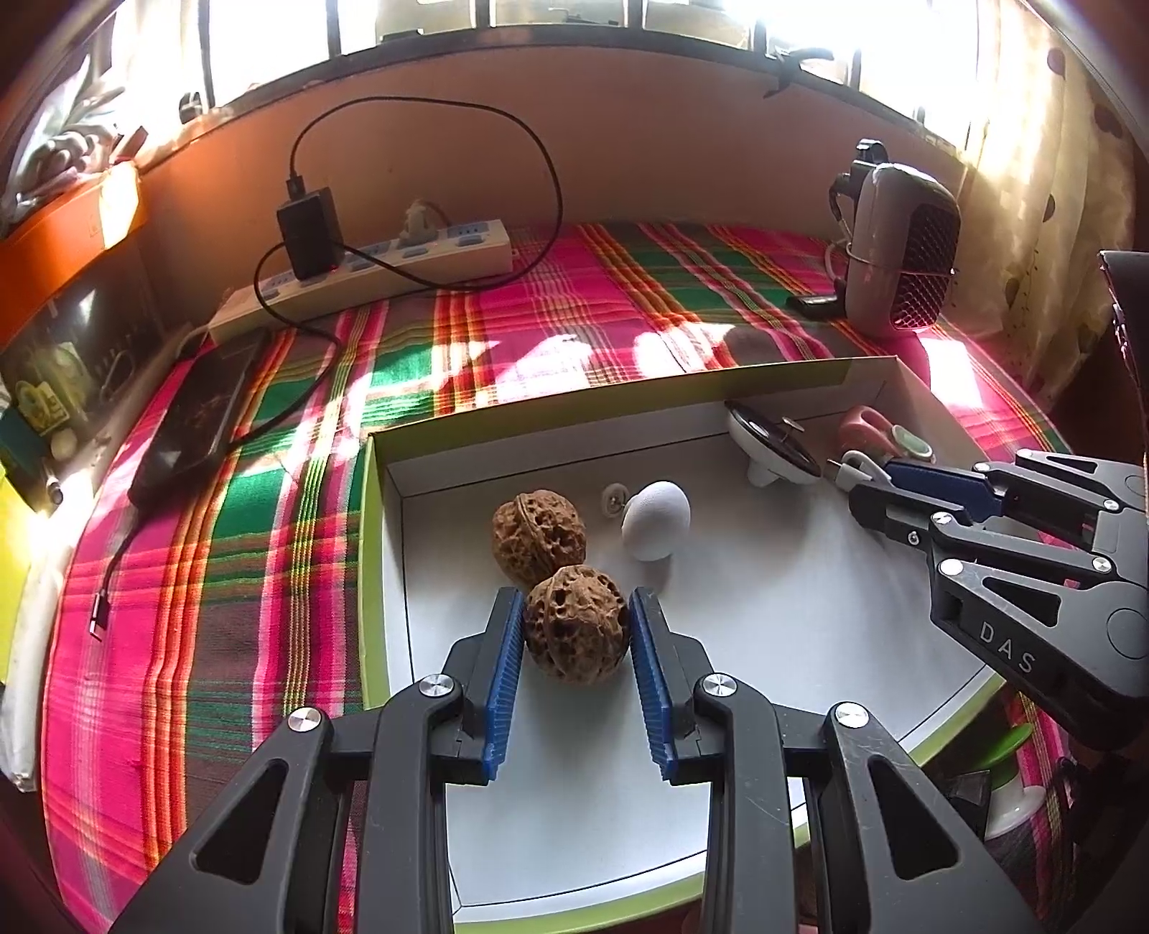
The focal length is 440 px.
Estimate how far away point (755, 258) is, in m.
0.35
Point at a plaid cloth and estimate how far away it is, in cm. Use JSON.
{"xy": [233, 591], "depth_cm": 13.4}
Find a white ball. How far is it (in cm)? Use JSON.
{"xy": [656, 523], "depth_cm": 13.1}
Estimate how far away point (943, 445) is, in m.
0.15
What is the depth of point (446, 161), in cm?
31.5
